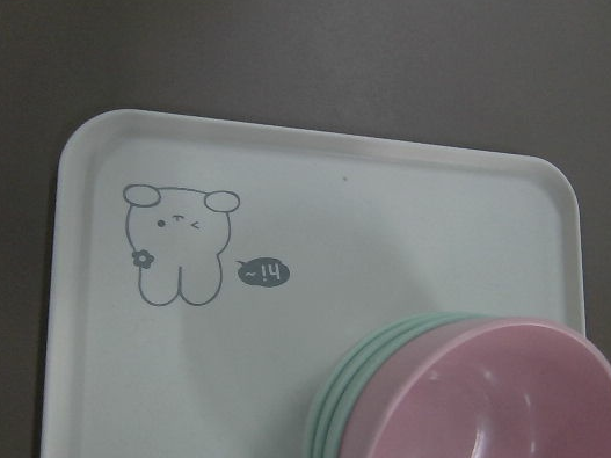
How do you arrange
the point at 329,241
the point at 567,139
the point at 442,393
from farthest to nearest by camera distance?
1. the point at 567,139
2. the point at 329,241
3. the point at 442,393

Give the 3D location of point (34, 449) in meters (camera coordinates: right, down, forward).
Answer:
(-0.128, 0.104, 0.255)

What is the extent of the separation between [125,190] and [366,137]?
0.140 meters

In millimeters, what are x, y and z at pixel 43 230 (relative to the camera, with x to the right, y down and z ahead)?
(-129, 1, 271)

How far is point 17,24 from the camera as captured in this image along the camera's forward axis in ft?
0.931

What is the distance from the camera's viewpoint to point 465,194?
0.335 metres

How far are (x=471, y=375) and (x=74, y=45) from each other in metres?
0.263

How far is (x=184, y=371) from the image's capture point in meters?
0.277

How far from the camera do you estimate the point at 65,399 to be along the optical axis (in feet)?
0.846

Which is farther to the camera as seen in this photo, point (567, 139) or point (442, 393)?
point (567, 139)

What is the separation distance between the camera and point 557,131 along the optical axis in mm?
363

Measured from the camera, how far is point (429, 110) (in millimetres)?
339

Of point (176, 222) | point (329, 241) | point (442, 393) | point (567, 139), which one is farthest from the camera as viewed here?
point (567, 139)

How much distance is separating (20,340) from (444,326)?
198 mm

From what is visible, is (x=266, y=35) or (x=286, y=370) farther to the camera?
(x=266, y=35)

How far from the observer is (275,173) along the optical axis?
30.5 cm

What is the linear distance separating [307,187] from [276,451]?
0.476ft

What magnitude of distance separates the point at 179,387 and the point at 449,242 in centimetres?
17.7

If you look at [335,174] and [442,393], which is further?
[335,174]

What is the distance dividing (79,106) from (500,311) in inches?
10.53

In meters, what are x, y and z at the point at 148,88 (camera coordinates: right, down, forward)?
(-0.084, -0.075, 0.296)

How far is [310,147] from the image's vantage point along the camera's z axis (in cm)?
31.1

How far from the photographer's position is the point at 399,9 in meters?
0.345
